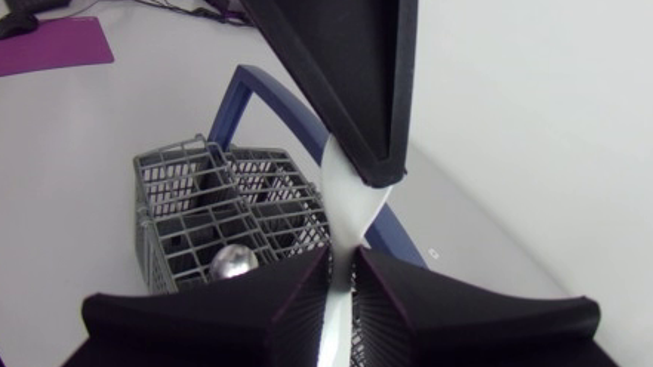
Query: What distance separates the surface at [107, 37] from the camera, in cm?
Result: 55.0 centimeters
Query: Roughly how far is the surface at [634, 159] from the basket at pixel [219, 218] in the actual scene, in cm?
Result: 73.1 centimeters
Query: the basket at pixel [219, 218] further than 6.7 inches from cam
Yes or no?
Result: yes
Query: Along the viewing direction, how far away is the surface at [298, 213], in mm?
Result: 274 millimeters
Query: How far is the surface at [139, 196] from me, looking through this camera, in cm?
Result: 22.2 centimeters
